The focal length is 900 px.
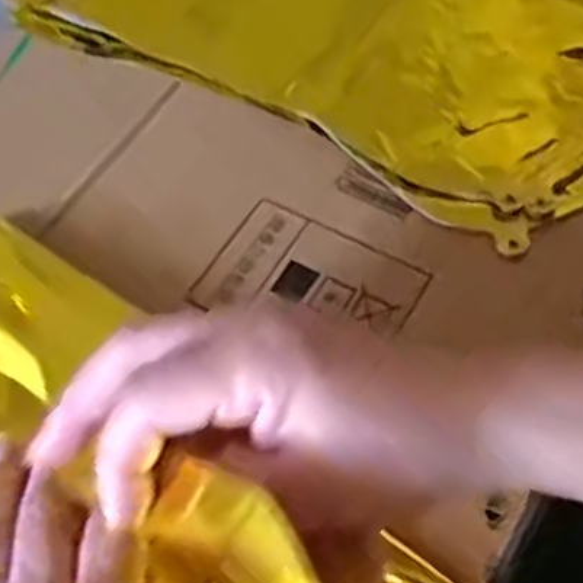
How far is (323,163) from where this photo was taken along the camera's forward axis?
0.436 meters

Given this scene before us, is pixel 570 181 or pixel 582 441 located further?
pixel 570 181

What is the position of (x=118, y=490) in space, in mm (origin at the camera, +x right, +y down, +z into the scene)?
(-48, 56, 261)

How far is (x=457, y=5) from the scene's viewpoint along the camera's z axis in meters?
0.492

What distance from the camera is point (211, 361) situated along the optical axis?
25.3cm

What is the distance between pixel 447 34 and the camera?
484mm

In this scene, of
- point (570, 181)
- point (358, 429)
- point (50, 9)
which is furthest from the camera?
point (50, 9)

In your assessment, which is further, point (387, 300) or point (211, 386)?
point (387, 300)

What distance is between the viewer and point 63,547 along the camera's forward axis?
0.320m

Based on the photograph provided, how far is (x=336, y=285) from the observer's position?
15.84 inches

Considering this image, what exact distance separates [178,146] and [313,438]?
0.243m

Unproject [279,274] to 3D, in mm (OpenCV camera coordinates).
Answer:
(-4, -8, 406)

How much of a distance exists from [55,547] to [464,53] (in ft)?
1.033

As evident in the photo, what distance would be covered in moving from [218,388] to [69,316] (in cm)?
15.7

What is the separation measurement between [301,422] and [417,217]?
0.192 m

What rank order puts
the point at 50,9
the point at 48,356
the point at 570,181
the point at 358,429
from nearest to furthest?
the point at 358,429
the point at 48,356
the point at 570,181
the point at 50,9

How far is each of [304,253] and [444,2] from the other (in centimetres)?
18.2

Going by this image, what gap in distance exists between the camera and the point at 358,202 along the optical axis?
424 millimetres

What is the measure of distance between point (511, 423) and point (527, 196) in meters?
0.190

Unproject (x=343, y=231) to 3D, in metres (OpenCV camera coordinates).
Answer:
(0.025, -0.027, 0.418)

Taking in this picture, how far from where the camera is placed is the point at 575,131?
440 mm

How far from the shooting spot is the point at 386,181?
430 mm

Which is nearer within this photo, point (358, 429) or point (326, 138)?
point (358, 429)
